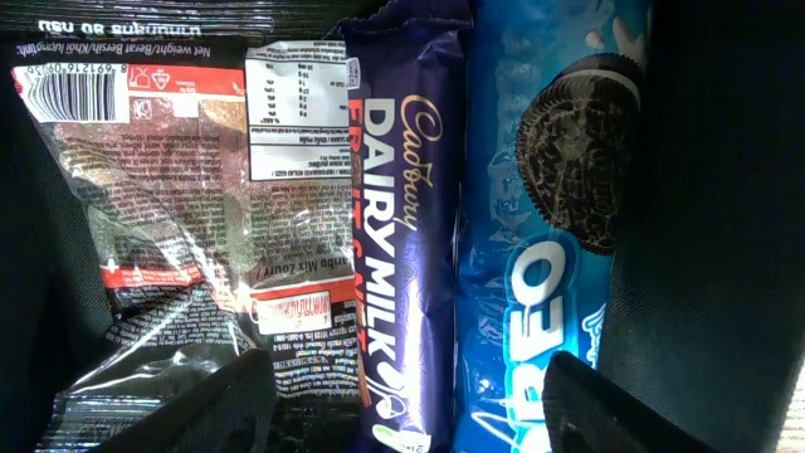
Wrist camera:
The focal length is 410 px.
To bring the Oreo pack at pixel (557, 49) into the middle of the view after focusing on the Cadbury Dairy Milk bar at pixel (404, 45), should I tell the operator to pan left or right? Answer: right
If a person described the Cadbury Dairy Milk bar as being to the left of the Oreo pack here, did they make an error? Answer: no
